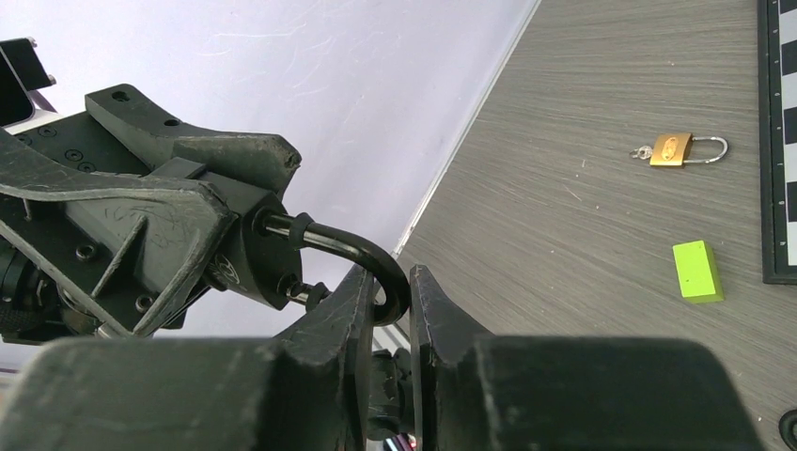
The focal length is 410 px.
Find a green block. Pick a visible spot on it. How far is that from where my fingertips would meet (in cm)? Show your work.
Where the fingertips would meet: at (392, 272), depth: about 14.9 cm
Green block: at (695, 265), depth: about 35.4 cm
Ahead = object depth - fingertip depth = 35.4 - 14.9 = 20.5 cm
Right of the fingertips: about 26.3 cm
Down from the fingertips: about 1.8 cm
Total distance = sqrt(ahead^2 + right^2 + down^2) = sqrt(20.5^2 + 26.3^2 + 1.8^2) = 33.4 cm
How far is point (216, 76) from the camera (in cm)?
56.3
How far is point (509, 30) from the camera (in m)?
0.73
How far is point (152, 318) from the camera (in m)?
0.15
